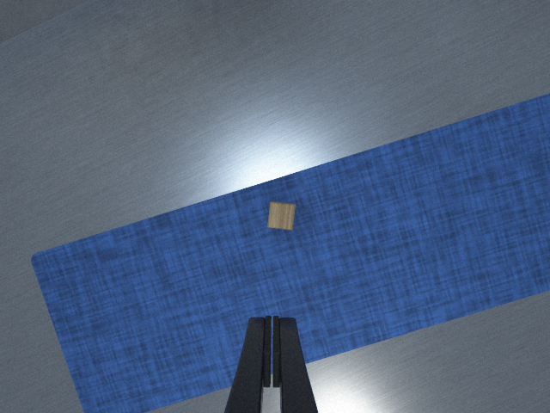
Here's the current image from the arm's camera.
The segment joining the point at (210, 332) and the cube @ (281, 215) has a length of 18 cm.
distance from the point at (103, 403) to the point at (3, 78) is roughly 42 cm
The point at (3, 78) is at a depth of 43 cm.
Looking through the camera, the cube @ (281, 215) is about 41 cm away.
The point at (107, 10) sits 43 cm from the camera.
The segment joining the point at (182, 324) and the point at (436, 297) has a length of 32 cm.
